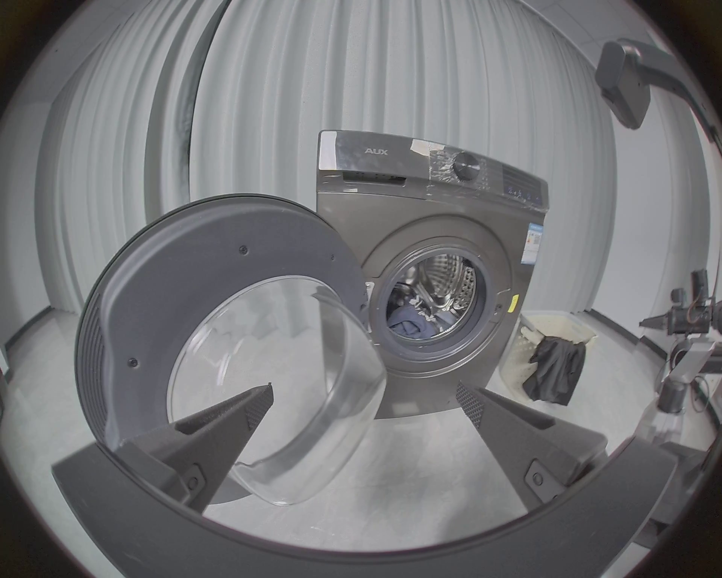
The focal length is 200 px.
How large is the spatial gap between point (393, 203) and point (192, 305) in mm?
363

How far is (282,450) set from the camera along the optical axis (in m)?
0.262

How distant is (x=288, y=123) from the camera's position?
2.238 feet

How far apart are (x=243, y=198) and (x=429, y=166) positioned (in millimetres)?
344

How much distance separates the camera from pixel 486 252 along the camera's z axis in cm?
43.1

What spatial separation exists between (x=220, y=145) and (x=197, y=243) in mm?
985

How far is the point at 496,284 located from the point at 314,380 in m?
0.506

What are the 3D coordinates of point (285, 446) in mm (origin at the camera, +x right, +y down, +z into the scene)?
(-131, 279, 271)

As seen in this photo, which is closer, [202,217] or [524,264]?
[202,217]

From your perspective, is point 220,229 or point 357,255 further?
point 357,255

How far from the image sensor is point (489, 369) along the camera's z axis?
586 mm

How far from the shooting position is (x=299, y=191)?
2.760 ft

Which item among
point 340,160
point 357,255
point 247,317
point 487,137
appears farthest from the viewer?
point 487,137

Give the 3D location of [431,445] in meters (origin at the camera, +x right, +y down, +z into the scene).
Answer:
(0.244, 0.544, 0.538)

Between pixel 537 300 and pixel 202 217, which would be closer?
pixel 202 217

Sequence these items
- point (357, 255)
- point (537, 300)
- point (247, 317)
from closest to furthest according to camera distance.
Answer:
point (247, 317) → point (357, 255) → point (537, 300)

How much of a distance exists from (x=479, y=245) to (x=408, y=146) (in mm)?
279

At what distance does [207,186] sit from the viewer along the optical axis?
721 mm

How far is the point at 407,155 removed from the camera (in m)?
0.330

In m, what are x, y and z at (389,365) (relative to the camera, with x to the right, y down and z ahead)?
(0.083, 0.224, 0.535)

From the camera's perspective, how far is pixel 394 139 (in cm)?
32.2

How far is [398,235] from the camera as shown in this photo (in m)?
0.403

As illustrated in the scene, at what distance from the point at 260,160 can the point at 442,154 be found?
2.665 feet
